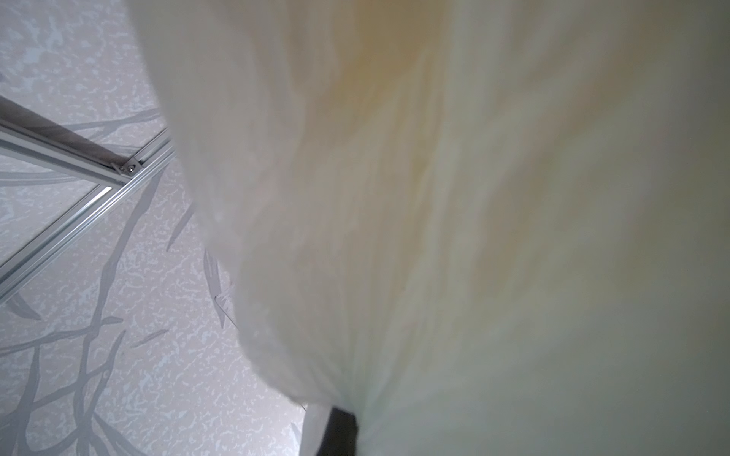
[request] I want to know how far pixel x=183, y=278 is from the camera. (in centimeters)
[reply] I'd say 53.8 cm.
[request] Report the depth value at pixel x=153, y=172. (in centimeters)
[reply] Roughly 53.7 cm.
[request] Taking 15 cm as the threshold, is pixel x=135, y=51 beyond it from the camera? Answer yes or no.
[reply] Yes
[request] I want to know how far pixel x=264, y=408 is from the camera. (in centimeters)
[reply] About 53.7 cm.
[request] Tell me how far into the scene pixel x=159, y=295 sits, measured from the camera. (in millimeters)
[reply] I'd estimate 531 mm.
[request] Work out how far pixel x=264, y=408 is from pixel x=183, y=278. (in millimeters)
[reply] roughly 306 mm
